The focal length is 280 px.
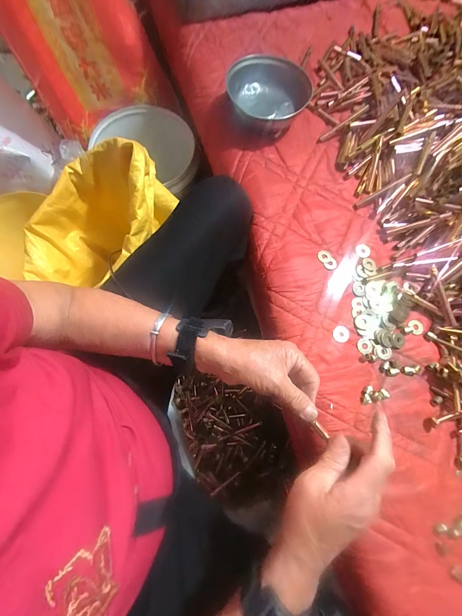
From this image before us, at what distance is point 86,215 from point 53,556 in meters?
0.604

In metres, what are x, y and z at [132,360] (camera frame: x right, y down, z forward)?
(-0.156, 0.083, 0.437)

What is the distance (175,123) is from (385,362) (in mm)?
764

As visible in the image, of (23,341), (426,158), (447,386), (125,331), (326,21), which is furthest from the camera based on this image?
(326,21)

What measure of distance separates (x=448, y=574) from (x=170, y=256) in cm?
53.7

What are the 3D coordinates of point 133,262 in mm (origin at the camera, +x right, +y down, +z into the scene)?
(-151, -71, 427)

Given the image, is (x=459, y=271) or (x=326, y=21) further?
(x=326, y=21)

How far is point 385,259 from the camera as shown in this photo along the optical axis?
435mm

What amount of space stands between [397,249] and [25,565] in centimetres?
53.4

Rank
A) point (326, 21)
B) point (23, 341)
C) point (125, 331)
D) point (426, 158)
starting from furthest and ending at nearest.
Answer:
point (326, 21) > point (426, 158) > point (125, 331) > point (23, 341)

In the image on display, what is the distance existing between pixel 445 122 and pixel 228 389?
2.156 feet

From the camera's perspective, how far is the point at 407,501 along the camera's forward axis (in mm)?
337

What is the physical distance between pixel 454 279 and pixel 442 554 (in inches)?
13.91

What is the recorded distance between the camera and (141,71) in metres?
0.696

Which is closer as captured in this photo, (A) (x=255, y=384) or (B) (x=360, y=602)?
(A) (x=255, y=384)

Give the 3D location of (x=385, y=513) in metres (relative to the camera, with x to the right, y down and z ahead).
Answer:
(0.186, 0.247, 0.333)

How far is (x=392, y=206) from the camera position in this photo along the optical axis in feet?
1.464

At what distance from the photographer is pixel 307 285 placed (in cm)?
41.3

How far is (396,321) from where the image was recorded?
40.2cm

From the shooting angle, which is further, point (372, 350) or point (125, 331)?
point (372, 350)

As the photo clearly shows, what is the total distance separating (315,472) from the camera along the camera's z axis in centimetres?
25.7

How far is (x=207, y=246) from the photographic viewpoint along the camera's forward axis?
44.5cm

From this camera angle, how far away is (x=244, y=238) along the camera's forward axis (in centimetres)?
44.6
